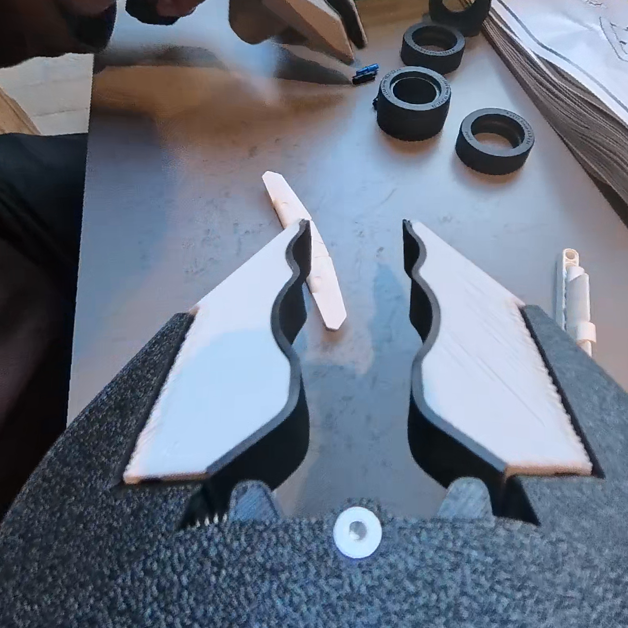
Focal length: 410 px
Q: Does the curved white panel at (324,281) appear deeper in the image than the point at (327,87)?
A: nope
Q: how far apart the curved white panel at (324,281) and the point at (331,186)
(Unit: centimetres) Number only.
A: 6.5
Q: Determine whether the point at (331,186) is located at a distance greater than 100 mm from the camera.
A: yep
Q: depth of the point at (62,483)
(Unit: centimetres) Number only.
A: 6.9
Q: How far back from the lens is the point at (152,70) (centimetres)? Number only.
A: 27.9
